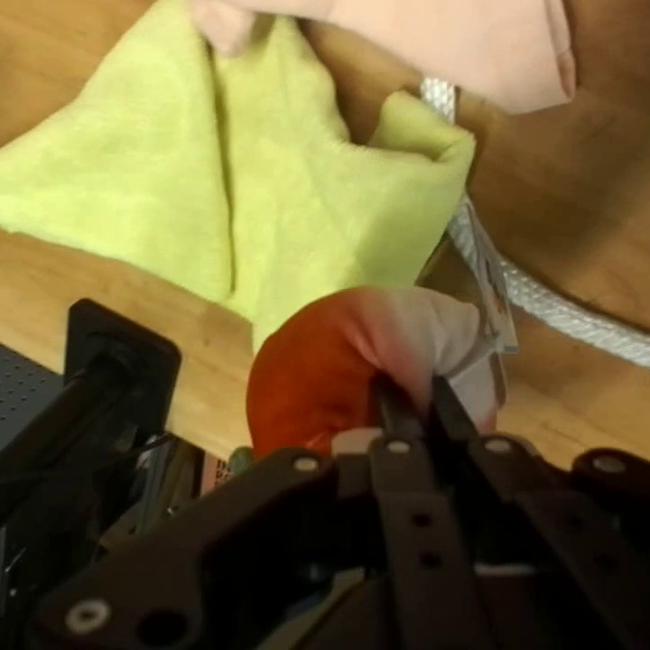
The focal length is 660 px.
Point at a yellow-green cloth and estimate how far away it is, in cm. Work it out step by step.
Position in the image: (193, 174)
Opposite edges: (76, 97), (433, 249)
Apparent span = √((433 − 76)² + (249 − 97)²) = 388 px
Real span ≈ 17.1 cm
Depth = focal length × real span / apparent span = 660 × 17.1 / 388 = 29.1 cm
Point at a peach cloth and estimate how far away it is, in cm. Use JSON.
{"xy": [487, 43], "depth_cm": 22.8}
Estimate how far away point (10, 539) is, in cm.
111.9
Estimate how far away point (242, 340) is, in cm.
38.2
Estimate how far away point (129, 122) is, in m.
0.292
